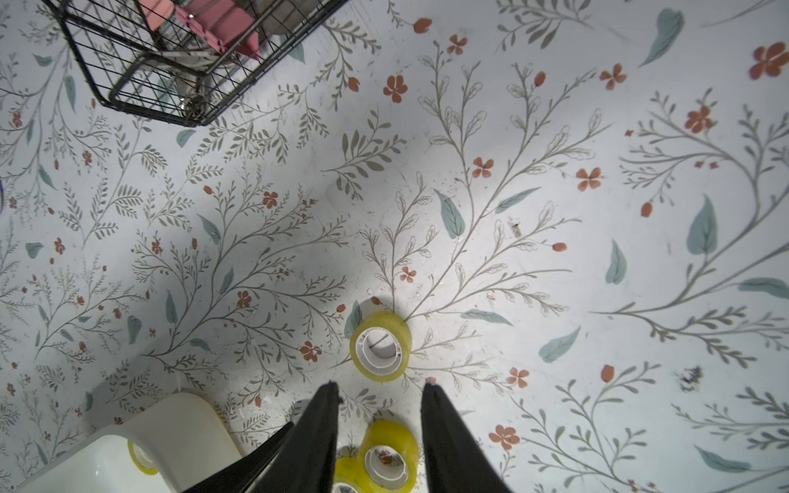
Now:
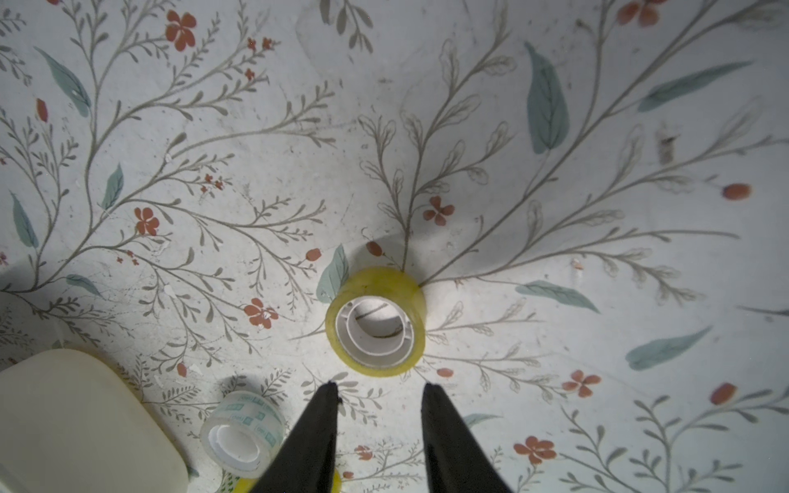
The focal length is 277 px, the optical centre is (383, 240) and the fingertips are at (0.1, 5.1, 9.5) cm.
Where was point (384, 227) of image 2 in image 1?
[379, 287]
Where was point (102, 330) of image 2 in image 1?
[208, 377]
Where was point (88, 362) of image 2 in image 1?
[198, 400]
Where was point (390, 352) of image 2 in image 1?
[390, 364]
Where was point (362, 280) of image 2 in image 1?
[369, 319]
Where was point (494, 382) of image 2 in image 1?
[463, 383]
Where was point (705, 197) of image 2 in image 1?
[545, 251]
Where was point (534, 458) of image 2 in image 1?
[505, 444]
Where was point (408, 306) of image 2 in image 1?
[396, 332]
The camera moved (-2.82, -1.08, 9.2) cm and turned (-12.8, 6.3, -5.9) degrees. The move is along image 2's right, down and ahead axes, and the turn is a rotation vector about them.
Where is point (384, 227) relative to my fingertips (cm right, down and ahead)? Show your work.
In image 1: (379, 287)
Lens distortion: small
With the camera's turn undone = (379, 287) rotated by (12.8, -6.3, 5.9) degrees = (347, 223)
Shift in x = 347 - 384 = -37 px
Pixels from centre = 347 - 383 = -36 px
Depth = (focal length · move right - pixels from centre · move ahead) / shift = (277 · (-2.82) - (-36) · 9.2) / (-37) = (-781.14 - (-331.2)) / (-37) = -449.94 / (-37) = 12.2 cm
Right of the camera = (x - centre x) · depth / focal length = (384 - 383) · 12.2 / 277 = 0.0 cm
Down from the camera = (y - centre y) · depth / focal length = (227 - 240) · 12.2 / 277 = -0.6 cm
From the fingertips = (right, down, depth) - fingertips = (0.0, -0.6, 12.2) - (0.1, 5.1, 9.5) = (-0.1, -5.7, 2.7) cm
Would the fingertips close on that exact spot? no
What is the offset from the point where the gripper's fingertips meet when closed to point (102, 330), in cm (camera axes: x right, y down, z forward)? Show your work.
In image 1: (208, 377)
Lens distortion: small
With the camera's turn undone = (208, 377) rotated by (12.8, -6.3, 5.9) degrees = (167, 295)
Shift in x = 167 - 102 = 65 px
Pixels from centre = 167 - 383 = -216 px
Depth = (focal length · move right - pixels from centre · move ahead) / shift = (277 · (-2.82) - (-216) · 9.2) / 65 = (-781.14 - (-1987.2)) / 65 = 1206.06 / 65 = 18.6 cm
Right of the camera ≈ -18.9 cm
Down from the camera ≈ 5.7 cm
From the fingertips = (right, down, depth) - fingertips = (-18.9, 5.7, 18.6) - (0.1, 5.1, 9.5) = (-19.0, 0.6, 9.1) cm
Would the fingertips close on that exact spot? no
